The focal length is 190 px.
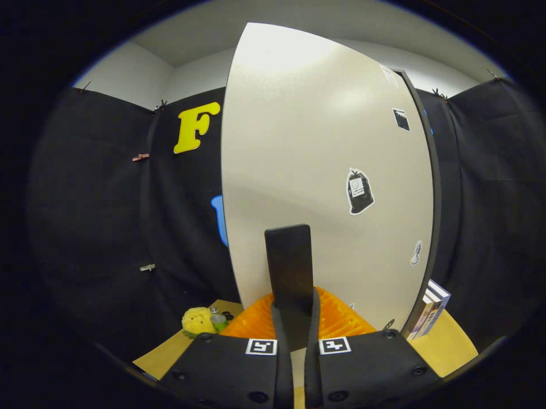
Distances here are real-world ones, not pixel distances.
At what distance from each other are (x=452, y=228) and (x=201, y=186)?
1369 millimetres

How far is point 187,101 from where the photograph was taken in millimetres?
874

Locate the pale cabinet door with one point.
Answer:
[322, 170]

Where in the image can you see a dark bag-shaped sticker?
[359, 192]

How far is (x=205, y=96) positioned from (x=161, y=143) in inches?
15.57

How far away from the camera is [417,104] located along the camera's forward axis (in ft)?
0.791

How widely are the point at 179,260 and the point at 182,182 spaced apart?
48.6 centimetres

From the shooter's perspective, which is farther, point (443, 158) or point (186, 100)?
point (186, 100)

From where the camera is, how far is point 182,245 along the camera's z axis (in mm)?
896

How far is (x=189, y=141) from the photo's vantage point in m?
0.870

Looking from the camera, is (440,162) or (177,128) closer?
(440,162)

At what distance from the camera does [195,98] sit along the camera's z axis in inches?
34.00

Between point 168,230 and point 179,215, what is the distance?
135 mm

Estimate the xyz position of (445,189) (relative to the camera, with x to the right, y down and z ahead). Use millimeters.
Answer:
(895, -107, 668)

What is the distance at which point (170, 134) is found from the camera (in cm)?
89.1

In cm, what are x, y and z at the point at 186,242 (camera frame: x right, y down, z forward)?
(-46.3, 22.0, 89.2)

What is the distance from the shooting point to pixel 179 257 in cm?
91.0

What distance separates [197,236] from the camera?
88.0 cm

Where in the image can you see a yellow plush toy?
(197,320)

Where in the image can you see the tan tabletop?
[454, 346]
